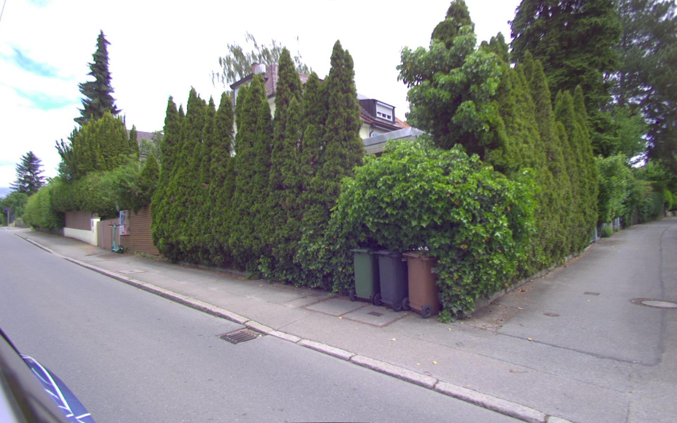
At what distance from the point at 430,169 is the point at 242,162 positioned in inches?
196

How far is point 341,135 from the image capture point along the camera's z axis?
665 cm

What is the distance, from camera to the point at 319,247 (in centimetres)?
646

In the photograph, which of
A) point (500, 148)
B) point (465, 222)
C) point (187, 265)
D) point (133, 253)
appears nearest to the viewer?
point (465, 222)

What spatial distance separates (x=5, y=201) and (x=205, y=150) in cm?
9506

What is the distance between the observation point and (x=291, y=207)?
7.09 m

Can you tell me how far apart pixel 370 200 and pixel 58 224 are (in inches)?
1097

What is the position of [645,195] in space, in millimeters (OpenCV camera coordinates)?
(20038, -937, 22597)

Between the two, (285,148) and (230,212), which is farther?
(230,212)

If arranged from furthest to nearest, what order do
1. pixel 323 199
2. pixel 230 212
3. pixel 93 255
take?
pixel 93 255
pixel 230 212
pixel 323 199

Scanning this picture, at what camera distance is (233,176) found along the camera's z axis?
8.87m

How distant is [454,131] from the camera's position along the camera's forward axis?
551 cm

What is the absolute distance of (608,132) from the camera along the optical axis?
1926cm

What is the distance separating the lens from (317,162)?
23.4 feet

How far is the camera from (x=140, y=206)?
525 inches

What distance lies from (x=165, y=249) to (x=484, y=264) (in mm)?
9376

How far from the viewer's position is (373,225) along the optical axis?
19.1 feet

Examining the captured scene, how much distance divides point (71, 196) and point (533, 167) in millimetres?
21952

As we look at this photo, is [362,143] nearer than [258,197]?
Yes

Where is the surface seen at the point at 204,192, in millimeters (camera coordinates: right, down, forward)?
(-3449, -471, 9443)

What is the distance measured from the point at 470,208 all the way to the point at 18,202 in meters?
84.4

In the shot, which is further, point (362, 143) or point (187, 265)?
point (187, 265)

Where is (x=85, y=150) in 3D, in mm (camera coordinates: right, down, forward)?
(-12780, -2981, 18131)
